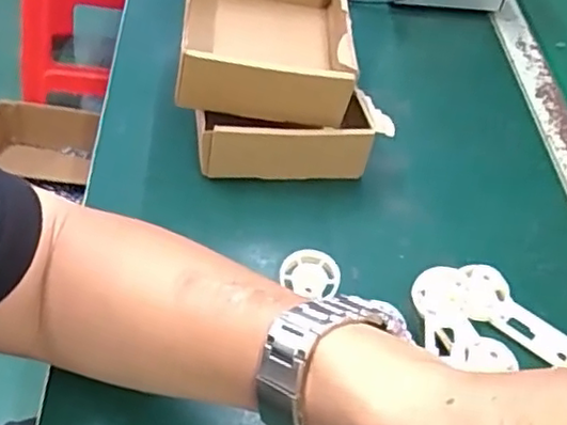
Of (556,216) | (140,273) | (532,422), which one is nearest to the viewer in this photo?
(532,422)

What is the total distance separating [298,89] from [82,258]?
22.7 centimetres

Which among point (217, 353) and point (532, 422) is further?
point (217, 353)

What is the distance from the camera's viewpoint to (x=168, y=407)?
41.5cm

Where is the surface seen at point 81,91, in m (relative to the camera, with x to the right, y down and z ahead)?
(-0.441, -0.265, 1.476)

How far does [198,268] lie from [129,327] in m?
0.045

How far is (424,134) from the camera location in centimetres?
62.2

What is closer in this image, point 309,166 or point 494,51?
point 309,166

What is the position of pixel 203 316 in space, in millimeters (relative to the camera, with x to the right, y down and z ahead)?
(-37, 47, 312)

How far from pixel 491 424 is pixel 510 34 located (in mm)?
629

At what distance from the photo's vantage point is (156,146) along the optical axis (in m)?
0.564

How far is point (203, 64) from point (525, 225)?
0.938ft

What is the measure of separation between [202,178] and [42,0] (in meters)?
1.034

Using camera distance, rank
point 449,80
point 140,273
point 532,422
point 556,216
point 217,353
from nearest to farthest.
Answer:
point 532,422
point 217,353
point 140,273
point 556,216
point 449,80

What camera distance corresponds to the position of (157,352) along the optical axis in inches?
12.87

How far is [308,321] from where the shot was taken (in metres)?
0.284

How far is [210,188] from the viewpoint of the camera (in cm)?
55.1

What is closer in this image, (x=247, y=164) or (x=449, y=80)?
(x=247, y=164)

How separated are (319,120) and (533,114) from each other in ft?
0.841

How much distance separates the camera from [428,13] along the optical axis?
2.494 ft

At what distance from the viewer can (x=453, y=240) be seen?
1.743 feet

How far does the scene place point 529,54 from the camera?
744 mm

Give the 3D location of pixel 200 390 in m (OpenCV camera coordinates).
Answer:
(-0.040, 0.085, 0.327)
